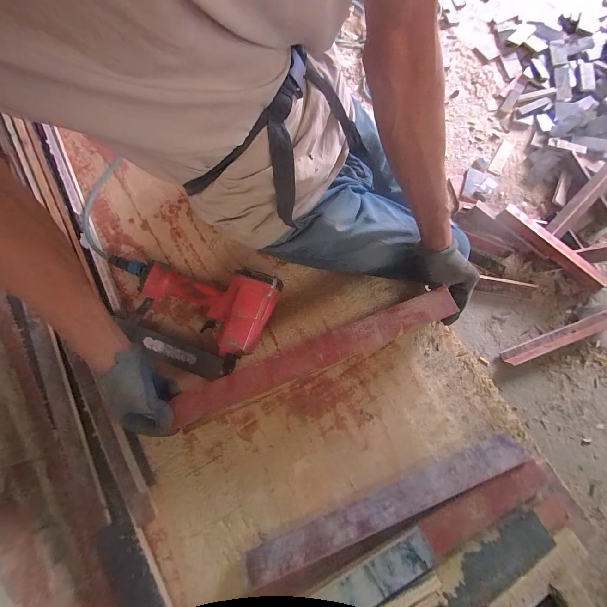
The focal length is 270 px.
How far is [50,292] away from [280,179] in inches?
12.85

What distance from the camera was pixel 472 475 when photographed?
45.5 cm

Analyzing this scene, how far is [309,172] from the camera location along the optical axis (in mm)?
417

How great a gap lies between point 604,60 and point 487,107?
0.935m

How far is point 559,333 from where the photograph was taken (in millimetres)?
1178

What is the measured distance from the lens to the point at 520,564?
446 millimetres

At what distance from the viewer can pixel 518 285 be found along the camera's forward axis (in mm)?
1251

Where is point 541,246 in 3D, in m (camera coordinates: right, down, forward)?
(1.122, -0.267, 1.253)

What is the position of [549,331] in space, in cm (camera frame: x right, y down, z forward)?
(110.8, 12.8, 119.3)

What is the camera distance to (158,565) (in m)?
0.456

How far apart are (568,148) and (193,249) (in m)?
1.920

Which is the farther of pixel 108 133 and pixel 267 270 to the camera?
pixel 267 270

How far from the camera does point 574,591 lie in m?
0.434

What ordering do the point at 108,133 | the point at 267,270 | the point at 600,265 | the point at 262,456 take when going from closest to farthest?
the point at 108,133
the point at 262,456
the point at 267,270
the point at 600,265

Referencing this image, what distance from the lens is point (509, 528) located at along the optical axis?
467 millimetres

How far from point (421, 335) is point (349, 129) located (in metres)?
0.408

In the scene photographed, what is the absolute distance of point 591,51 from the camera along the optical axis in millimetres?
1658

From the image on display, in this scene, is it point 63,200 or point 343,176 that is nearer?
point 343,176

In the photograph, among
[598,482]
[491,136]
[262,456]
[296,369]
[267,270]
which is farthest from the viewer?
[491,136]

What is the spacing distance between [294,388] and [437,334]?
31.0cm

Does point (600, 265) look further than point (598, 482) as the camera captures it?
Yes

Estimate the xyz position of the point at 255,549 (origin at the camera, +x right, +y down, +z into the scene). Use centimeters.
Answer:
(-8.2, 41.8, 45.0)

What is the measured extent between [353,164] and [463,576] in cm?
74.1
